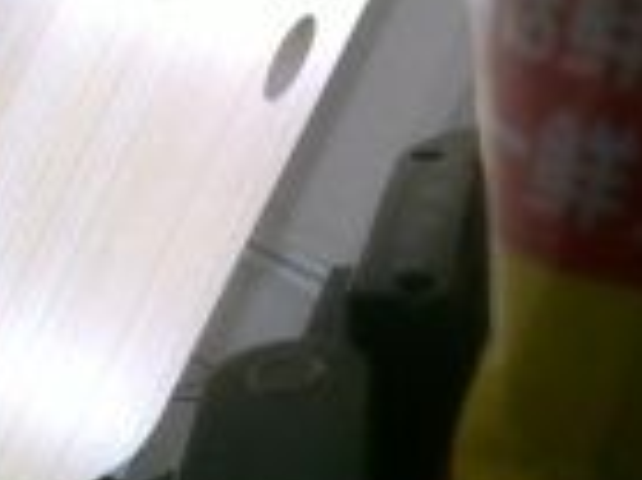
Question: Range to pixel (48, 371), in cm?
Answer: Around 45.7 centimetres.

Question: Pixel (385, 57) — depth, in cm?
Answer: Around 143.9 centimetres.

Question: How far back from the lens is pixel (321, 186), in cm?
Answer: Around 154.0 centimetres.

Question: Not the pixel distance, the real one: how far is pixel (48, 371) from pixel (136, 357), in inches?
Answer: Around 3.7 inches.

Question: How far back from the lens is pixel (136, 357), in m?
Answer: Around 0.550 metres.

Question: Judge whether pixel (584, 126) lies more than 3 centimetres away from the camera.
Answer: Yep.

